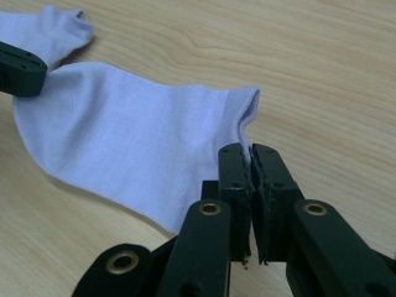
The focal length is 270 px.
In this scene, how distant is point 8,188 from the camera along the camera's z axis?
20.2cm

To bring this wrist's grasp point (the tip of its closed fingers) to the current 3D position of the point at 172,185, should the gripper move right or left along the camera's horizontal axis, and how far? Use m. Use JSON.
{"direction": "left", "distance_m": 0.033}

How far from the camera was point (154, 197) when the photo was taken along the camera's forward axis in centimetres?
16.4

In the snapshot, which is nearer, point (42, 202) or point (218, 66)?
point (42, 202)

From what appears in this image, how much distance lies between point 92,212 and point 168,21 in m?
0.194

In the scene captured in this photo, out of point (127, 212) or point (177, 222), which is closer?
point (177, 222)

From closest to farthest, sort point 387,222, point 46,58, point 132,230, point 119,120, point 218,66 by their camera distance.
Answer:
point 387,222 < point 132,230 < point 119,120 < point 218,66 < point 46,58

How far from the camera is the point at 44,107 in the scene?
18.8 centimetres

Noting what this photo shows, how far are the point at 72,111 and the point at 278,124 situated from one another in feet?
0.458

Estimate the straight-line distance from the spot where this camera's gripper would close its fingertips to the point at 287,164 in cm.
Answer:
6.8

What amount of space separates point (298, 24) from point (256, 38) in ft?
0.135

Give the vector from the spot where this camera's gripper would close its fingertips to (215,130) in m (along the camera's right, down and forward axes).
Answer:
(-0.009, -0.017, 0.042)

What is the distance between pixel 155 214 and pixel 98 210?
1.70 inches

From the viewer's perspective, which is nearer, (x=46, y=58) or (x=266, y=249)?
(x=266, y=249)

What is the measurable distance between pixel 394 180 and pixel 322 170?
41 millimetres

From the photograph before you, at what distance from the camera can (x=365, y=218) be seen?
14.1cm

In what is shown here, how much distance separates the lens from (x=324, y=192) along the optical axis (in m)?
0.153

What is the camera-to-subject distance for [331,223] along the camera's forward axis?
0.203ft

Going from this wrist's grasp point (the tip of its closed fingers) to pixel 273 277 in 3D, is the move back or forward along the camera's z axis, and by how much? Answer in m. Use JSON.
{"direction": "forward", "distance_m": 0.025}

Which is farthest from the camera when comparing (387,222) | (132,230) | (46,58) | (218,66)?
(46,58)

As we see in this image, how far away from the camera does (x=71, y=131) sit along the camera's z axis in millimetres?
181

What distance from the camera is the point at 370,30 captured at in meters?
0.213

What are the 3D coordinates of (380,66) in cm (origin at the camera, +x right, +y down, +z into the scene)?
(13.9, -6.3, 19.2)

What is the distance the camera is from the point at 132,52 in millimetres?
255

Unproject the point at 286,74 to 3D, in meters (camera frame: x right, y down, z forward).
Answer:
(0.070, -0.058, 0.205)

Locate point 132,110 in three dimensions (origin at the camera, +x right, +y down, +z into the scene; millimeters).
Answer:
(-44, -26, 189)

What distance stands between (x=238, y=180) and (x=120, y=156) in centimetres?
11.6
